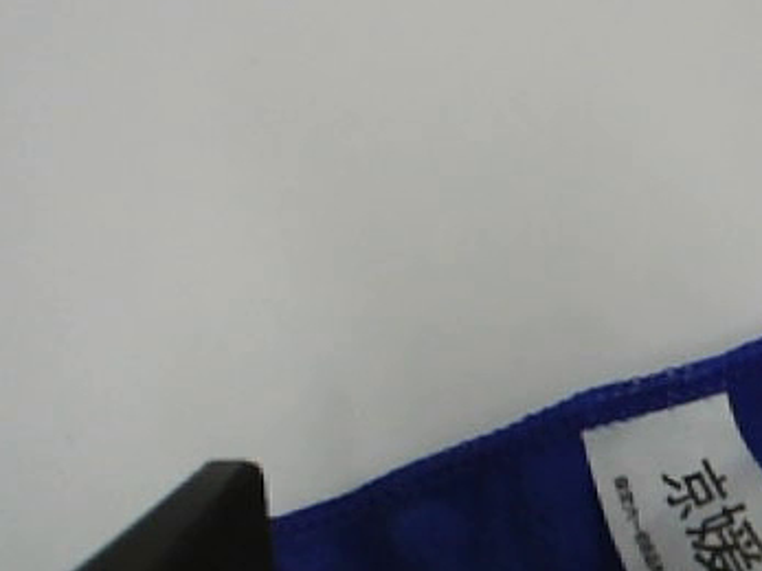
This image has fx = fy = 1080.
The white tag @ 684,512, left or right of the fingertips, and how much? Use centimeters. right by 2.4
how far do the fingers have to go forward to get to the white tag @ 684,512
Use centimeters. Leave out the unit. 4.7
